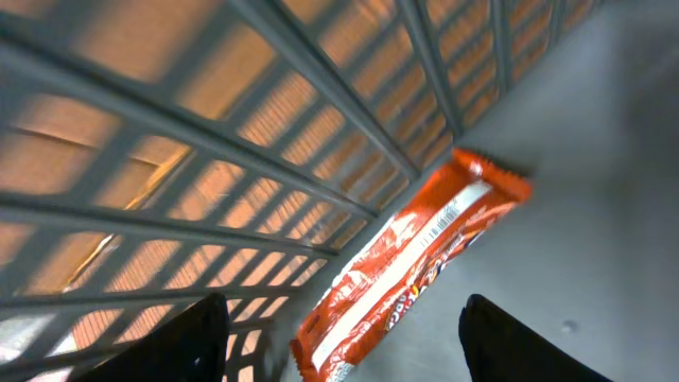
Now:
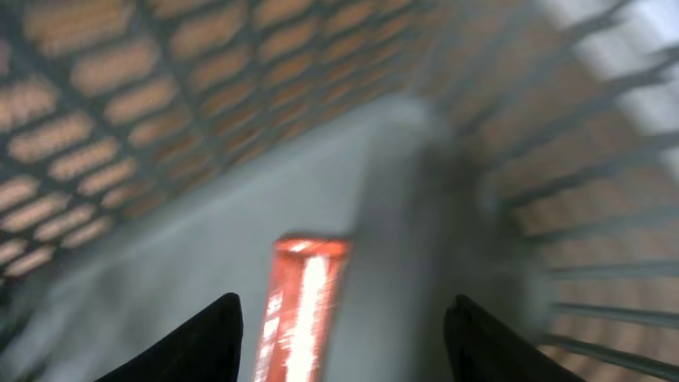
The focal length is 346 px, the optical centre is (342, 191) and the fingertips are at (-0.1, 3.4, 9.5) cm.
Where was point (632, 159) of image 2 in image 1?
out of view
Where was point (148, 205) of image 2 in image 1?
[350, 233]
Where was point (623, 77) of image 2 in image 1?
out of view
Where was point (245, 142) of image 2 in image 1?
[430, 140]
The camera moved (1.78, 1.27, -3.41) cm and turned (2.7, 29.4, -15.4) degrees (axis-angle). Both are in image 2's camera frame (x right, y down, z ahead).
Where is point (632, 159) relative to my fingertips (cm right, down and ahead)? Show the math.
Match in image 1: out of view, so can't triangulate
Depth ≈ 19.0 cm
Right of the camera ≈ 16.2 cm
Down from the camera ≈ -1.8 cm
Offset = (right, down, depth) − fingertips = (16.2, -1.8, 19.0) − (-0.1, 3.4, 9.5) = (16.3, -5.2, 9.5) cm
Would the fingertips close on that exact spot? no
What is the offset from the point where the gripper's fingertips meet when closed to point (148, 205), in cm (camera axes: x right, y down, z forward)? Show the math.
Match in image 1: (350, 233)
Lens distortion: small
With the camera's turn undone = (350, 233) rotated by (-2.7, -29.4, 15.4) degrees = (142, 231)
Shift in y = 231 − 205 = 26 px
Pixels from centre = 231 − 191 = 40 px
Depth = (focal length × move down − pixels from centre × move ahead) ÷ shift = (346 × 1.27 − 40 × (-3.41)) ÷ 26 = (439.42 − (-136.4)) ÷ 26 = 575.82 ÷ 26 = 22.1 cm
Right of the camera = (x − centre x) × depth ÷ focal length = (148 − 342) × 22.1 ÷ 346 = -12.4 cm
Down from the camera = (y − centre y) × depth ÷ focal length = (205 − 191) × 22.1 ÷ 346 = 0.9 cm
Offset = (right, down, depth) − fingertips = (-12.4, 0.9, 22.1) − (-0.1, 3.4, 9.5) = (-12.3, -2.5, 12.6) cm
Would the fingertips close on that exact spot? no
